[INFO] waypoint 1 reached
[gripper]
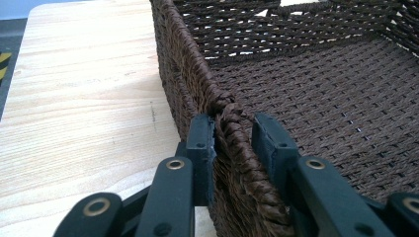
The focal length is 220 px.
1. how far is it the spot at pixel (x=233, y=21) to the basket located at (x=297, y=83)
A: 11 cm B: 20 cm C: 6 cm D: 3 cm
A
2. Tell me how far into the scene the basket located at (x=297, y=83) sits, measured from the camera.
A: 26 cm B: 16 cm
A
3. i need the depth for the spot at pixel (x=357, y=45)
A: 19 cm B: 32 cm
B
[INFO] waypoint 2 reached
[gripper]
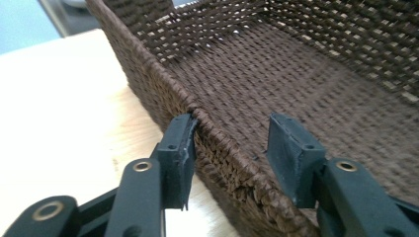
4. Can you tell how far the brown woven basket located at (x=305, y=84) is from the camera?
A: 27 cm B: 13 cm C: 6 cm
A
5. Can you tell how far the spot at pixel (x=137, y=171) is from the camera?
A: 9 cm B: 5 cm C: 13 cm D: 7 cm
D
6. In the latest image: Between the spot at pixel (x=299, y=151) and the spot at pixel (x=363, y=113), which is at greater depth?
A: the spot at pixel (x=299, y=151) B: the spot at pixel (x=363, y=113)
B
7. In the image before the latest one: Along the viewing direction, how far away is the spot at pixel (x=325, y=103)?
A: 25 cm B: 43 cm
A
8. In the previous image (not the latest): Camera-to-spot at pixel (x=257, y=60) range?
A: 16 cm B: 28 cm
B
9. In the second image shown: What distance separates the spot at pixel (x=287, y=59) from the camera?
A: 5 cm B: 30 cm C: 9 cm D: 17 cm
B
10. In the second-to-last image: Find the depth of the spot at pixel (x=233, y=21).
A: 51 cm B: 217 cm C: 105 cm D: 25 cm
D
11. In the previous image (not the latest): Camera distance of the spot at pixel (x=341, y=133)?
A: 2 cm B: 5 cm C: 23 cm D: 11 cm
C
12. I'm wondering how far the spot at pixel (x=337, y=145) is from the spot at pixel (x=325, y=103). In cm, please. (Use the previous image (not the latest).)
6 cm
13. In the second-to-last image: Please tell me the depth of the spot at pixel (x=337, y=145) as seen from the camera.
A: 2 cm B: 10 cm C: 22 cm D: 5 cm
C
